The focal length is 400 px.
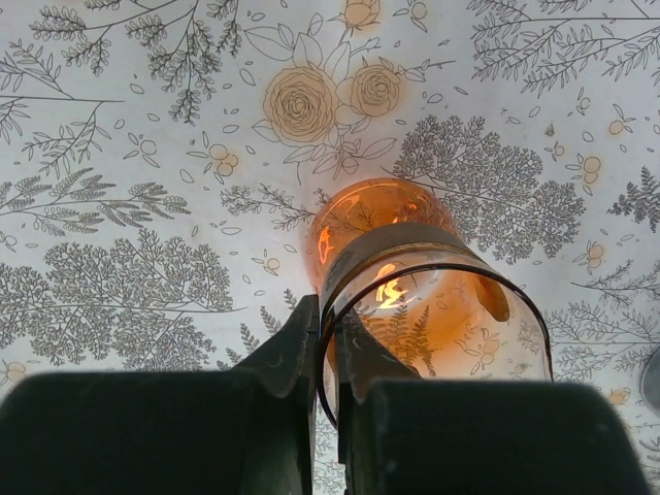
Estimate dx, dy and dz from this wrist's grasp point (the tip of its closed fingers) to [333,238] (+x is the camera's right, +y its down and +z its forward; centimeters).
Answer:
(0.3, -2.6, 7.9)

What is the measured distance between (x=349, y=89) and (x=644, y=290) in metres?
0.248

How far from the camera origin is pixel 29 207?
0.722ft

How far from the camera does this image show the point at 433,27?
20.8 cm

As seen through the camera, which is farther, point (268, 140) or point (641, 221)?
point (641, 221)

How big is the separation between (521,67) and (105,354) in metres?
0.303

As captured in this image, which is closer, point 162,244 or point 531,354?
point 531,354

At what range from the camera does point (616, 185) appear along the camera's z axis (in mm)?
249

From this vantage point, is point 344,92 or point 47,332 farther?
point 47,332

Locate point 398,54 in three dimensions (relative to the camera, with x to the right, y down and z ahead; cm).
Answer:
(3.5, -10.4, 21.1)

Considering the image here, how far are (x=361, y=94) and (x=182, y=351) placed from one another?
7.60 inches

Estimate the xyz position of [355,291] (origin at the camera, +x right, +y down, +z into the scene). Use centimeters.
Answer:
(0.7, 1.2, 12.1)

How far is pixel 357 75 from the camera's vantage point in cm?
21.3

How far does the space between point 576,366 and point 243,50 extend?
311mm

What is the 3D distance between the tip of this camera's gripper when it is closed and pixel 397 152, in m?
0.117

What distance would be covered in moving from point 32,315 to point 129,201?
9.7cm

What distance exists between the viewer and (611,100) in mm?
230

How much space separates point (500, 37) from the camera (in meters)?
0.213

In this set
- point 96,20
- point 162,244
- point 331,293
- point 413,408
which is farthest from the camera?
point 162,244

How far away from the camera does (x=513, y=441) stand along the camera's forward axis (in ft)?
0.101

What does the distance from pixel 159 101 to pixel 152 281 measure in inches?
4.07

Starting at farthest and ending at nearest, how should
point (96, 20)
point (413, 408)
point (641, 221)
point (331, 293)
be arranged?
1. point (641, 221)
2. point (96, 20)
3. point (331, 293)
4. point (413, 408)

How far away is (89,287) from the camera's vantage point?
23.9 centimetres

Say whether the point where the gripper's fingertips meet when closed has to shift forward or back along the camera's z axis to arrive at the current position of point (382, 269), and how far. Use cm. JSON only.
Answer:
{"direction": "back", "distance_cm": 2.6}

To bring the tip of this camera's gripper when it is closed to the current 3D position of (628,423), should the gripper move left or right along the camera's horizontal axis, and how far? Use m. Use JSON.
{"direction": "right", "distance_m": 0.025}

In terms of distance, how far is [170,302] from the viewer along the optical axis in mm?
248

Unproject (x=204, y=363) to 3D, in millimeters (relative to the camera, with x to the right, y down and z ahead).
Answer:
(-84, 74, 266)
